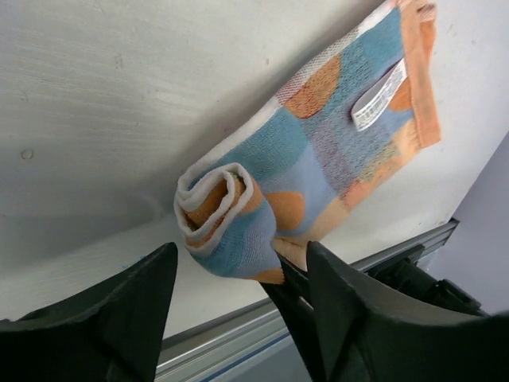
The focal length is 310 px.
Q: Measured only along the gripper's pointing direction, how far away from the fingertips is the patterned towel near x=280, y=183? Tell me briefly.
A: Around 43 mm forward.
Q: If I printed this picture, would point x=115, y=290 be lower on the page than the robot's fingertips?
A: Yes.
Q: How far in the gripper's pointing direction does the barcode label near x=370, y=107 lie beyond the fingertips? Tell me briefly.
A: About 88 mm along the axis.
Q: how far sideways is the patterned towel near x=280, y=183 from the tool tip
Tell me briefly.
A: It's 20 mm right.
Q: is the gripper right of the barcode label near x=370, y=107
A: No.
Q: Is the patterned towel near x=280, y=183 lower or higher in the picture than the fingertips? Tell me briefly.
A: In the picture, the patterned towel near x=280, y=183 appears higher than the fingertips.
